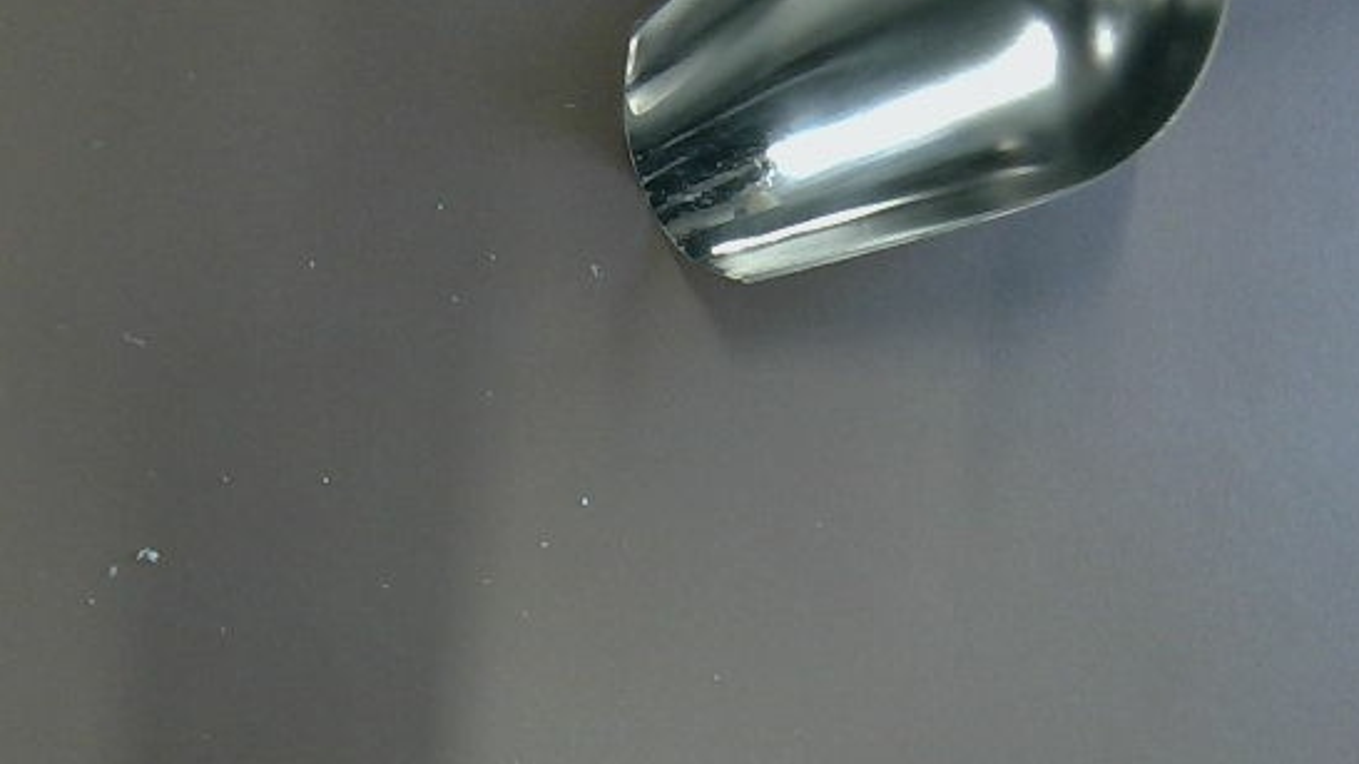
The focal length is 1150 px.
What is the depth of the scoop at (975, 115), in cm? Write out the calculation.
Actual size ≈ 13.5 cm
Edges: (625, 115), (1173, 115)
Apparent size = 1173 - 625 = 548 px
Depth = focal length · actual size / apparent size = 1150 · 13.5 / 548 = 28.3 cm
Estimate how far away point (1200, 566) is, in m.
0.328
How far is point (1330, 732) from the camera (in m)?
0.335
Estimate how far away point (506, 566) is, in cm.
31.9
